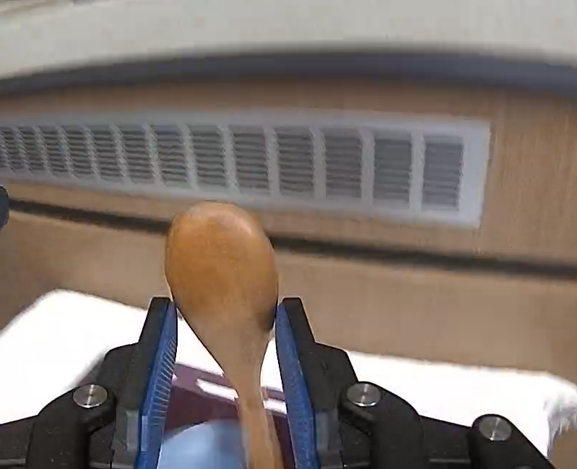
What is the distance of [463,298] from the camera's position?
0.361 m

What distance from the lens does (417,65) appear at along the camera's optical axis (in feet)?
0.920

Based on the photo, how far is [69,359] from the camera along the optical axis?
41.2cm

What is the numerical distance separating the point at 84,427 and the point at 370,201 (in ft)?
0.977

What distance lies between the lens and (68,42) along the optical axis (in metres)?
0.318

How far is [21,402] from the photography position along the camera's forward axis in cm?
35.6

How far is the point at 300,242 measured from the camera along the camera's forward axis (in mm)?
394

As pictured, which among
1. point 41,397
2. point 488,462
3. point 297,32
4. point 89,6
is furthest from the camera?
point 41,397

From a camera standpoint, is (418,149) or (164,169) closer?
(418,149)

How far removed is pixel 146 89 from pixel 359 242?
0.727ft

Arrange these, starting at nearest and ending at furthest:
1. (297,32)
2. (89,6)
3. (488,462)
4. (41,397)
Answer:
1. (488,462)
2. (297,32)
3. (89,6)
4. (41,397)

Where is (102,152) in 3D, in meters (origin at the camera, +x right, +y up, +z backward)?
(-0.180, 0.078, -0.400)

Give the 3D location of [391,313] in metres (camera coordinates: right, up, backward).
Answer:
(0.093, -0.071, -0.392)

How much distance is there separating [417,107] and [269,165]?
0.414 feet

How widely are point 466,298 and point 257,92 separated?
24.4 centimetres

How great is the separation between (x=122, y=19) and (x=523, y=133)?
0.310m

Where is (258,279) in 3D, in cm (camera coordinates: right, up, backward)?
(-0.8, -1.2, -12.3)

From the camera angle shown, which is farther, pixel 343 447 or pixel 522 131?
pixel 522 131

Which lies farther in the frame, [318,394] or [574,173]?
[574,173]

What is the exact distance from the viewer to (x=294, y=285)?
40.9 centimetres

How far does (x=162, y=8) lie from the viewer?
283mm

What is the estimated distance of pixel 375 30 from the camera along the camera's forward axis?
25.3 cm

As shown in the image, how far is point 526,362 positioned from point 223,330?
1.206ft
